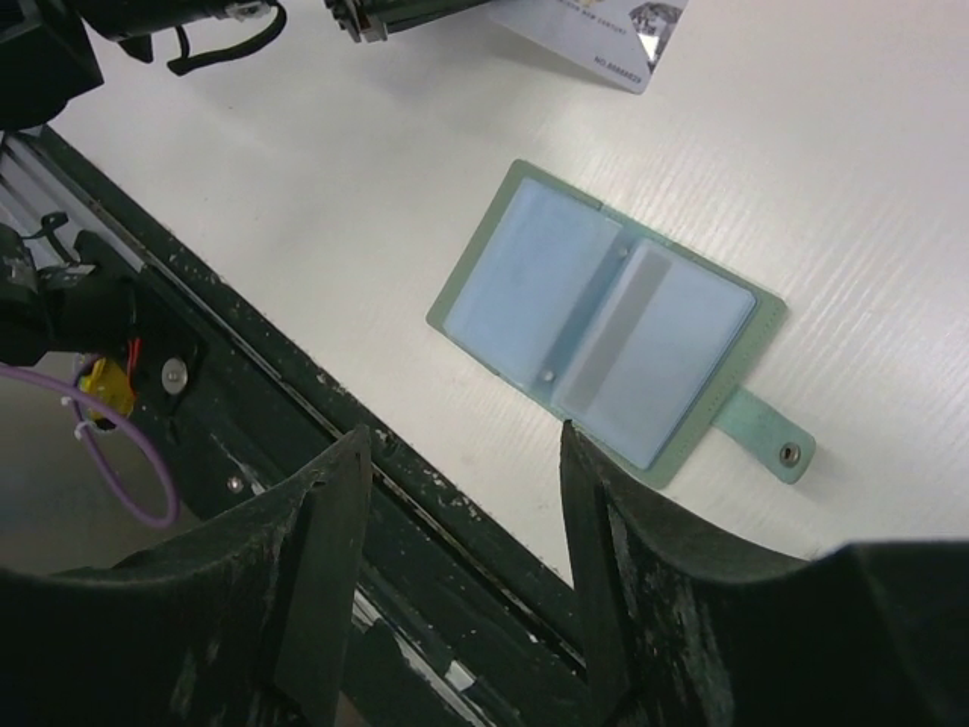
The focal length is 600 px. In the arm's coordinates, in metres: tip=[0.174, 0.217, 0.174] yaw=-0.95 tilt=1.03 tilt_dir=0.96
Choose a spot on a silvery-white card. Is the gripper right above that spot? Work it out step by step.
Silvery-white card: pixel (616, 38)
Where the gripper would land: (632, 426)
Gap right in the picture ~ -0.002 m
Gap up in the picture ~ 0.195 m
Picture right, in the arm's axes = (cos(yaw), sin(yaw)) = (cos(-0.95), sin(-0.95)) = (0.582, -0.813)
Picture up, in the arm's axes = (-sin(yaw), cos(yaw)) = (0.813, 0.582)
Move = gap right * picture right + gap up * picture up = -0.002 * (0.582, -0.813) + 0.195 * (0.813, 0.582) = (0.157, 0.115) m
New position = tip + move = (0.174, 0.217) + (0.157, 0.115) = (0.331, 0.332) m
Distance to move = sqrt(0.157**2 + 0.115**2) = 0.195 m
Lined up (within 0.02 m)? 0.195 >= 0.02, so no
